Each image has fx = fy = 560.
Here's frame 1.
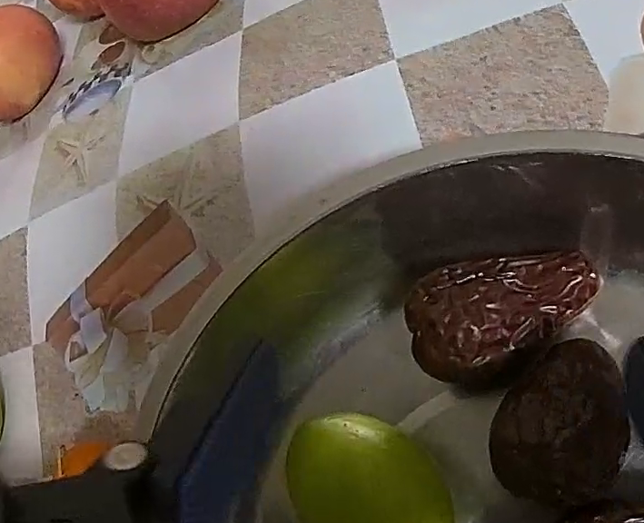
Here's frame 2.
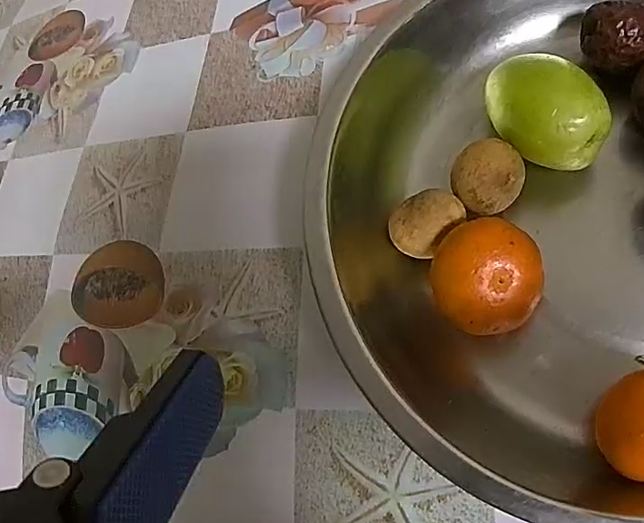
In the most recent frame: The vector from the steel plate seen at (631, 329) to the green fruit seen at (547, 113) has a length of 3 inches.
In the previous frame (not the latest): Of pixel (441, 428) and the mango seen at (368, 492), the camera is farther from pixel (441, 428).
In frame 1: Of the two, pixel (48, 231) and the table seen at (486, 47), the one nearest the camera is the table seen at (486, 47).
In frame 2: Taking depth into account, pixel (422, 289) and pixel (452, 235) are 1 inch apart.
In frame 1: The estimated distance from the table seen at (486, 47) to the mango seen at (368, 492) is 6 inches.
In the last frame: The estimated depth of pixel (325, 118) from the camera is 8 inches.
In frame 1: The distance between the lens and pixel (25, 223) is 10 inches.
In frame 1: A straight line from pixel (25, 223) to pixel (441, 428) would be 9 inches long.
